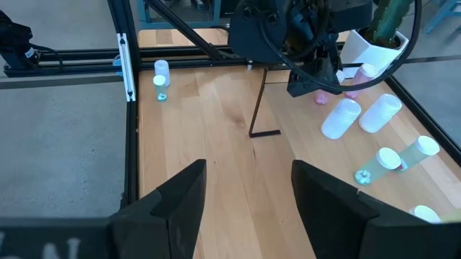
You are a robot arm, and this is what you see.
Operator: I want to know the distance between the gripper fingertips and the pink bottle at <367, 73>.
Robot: 36.3 centimeters.
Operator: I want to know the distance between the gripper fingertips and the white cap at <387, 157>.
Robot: 24.7 centimeters.
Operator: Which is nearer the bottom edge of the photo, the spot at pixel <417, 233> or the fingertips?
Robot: The spot at pixel <417, 233>.
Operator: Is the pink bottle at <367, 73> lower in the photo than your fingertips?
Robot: No.
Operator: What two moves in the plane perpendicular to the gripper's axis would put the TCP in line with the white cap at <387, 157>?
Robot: 17.8 centimeters to the right, 7.4 centimeters down.
